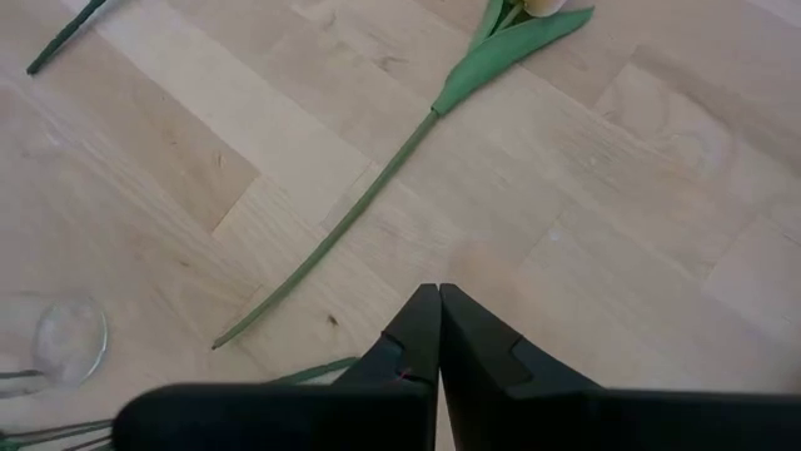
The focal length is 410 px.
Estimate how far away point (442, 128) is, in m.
0.23
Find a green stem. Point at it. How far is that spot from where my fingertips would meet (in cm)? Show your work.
Where the fingertips would meet: pixel (441, 297), depth ≈ 10.9 cm
Green stem: pixel (407, 149), depth ≈ 22.8 cm
Ahead = object depth - fingertip depth = 22.8 - 10.9 = 11.9 cm
Right of the fingertips ≈ -0.7 cm
Down from the fingertips ≈ -6.3 cm
Straight-line distance = √(ahead² + right² + down²) = √(11.9² + (-0.7)² + (-6.3)²) = 13.5 cm
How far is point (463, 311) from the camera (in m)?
0.09
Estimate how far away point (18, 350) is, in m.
0.25
